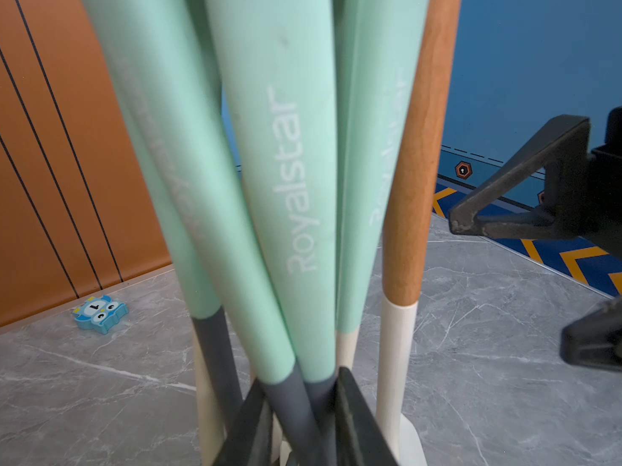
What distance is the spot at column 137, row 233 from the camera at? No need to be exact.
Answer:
About 539 mm.
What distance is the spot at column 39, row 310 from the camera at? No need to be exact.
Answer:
About 490 mm.
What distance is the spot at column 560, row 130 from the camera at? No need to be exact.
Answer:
About 154 mm.
